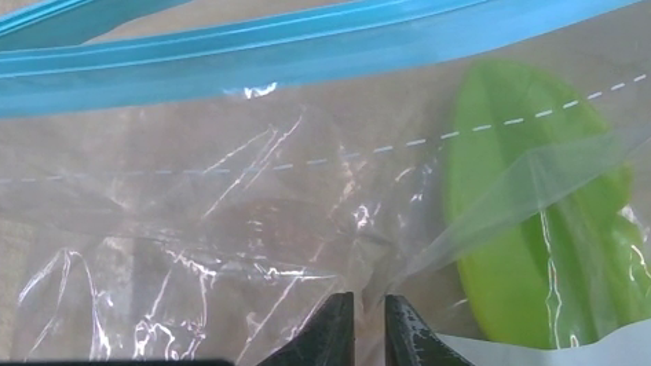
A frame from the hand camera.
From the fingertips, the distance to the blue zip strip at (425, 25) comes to 7.9 cm.
